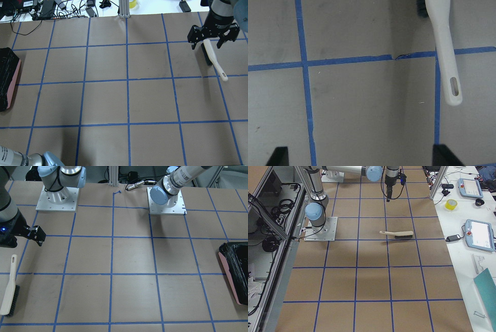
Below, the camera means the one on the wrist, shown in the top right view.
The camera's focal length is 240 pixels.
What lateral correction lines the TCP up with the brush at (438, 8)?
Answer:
right by 133 millimeters
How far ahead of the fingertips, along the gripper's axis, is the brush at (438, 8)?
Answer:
roughly 207 millimeters
